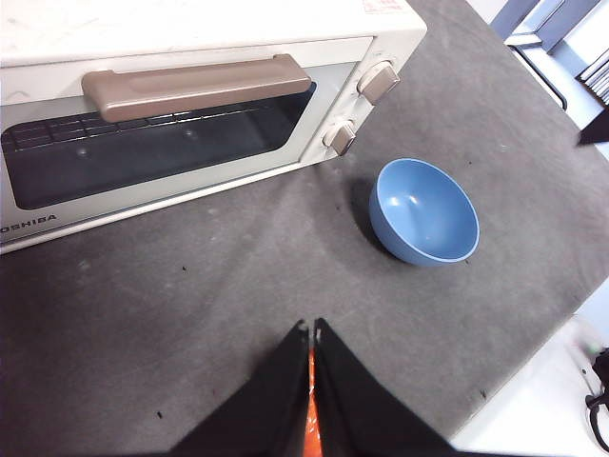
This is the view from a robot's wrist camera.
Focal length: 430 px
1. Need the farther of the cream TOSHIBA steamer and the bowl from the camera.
bowl
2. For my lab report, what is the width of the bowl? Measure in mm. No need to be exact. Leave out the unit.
131
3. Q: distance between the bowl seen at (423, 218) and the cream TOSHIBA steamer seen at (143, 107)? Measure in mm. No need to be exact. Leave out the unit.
388
